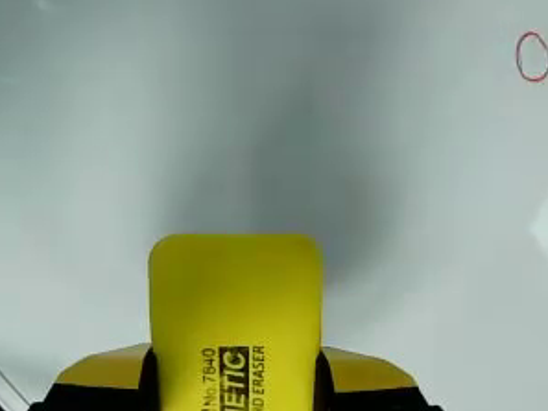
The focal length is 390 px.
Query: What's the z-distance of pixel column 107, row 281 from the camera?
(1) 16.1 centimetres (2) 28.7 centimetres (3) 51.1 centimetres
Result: (1) 16.1 centimetres
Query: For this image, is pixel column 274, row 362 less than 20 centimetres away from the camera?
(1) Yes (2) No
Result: (1) Yes
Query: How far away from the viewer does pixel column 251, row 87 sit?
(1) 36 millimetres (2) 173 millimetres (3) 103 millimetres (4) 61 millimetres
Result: (2) 173 millimetres
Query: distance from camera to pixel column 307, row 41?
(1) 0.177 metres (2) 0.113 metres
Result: (1) 0.177 metres
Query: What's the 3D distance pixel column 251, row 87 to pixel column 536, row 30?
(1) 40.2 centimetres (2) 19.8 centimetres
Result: (2) 19.8 centimetres
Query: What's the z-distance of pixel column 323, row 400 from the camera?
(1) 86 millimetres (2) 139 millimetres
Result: (1) 86 millimetres
